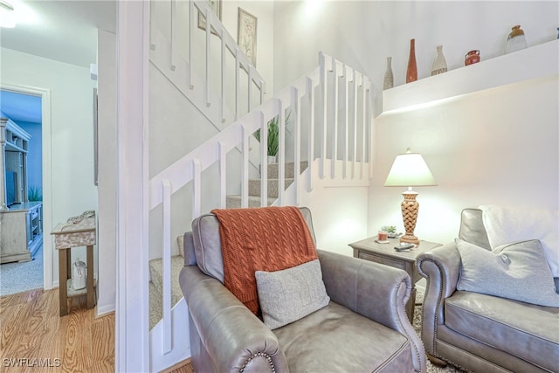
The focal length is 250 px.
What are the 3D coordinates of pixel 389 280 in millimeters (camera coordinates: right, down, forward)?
(475, 405, 1063)

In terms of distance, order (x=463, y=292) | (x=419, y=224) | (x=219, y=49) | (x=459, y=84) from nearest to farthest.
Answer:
(x=463, y=292)
(x=459, y=84)
(x=419, y=224)
(x=219, y=49)

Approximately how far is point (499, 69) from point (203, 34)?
290cm

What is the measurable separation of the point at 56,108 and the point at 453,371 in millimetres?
3806

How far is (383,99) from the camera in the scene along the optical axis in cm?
234

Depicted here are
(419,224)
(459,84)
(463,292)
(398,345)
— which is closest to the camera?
(398,345)

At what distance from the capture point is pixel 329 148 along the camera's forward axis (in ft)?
10.1

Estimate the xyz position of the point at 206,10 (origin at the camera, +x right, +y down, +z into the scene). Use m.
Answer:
(-0.71, -1.72, 2.42)

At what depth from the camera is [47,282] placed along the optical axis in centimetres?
240

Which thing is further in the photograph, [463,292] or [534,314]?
[463,292]

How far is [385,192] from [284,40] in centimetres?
267

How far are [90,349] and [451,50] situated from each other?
3426 millimetres

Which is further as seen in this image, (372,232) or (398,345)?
(372,232)

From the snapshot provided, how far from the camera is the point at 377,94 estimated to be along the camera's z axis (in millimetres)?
2496

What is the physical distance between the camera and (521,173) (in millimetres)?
1714

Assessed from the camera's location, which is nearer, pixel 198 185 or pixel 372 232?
pixel 198 185

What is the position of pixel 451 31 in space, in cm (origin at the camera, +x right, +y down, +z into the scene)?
(141, -127, 204)

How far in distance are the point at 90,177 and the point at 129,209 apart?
195cm

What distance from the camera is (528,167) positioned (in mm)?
1685

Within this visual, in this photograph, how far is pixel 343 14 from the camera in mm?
2828

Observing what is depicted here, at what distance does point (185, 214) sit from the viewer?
235cm

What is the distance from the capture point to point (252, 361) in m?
0.64

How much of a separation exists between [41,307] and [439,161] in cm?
359
